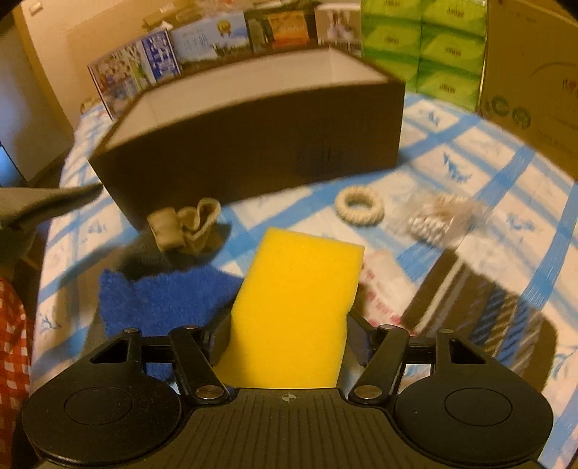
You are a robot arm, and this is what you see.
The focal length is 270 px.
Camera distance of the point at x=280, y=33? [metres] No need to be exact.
0.57m.
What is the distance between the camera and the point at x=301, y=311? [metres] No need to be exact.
0.13m.
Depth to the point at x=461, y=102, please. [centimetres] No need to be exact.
39cm.
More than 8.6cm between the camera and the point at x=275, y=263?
Yes.
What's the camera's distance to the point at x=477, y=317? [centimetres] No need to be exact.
16cm.
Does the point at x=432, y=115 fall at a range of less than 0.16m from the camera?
No.
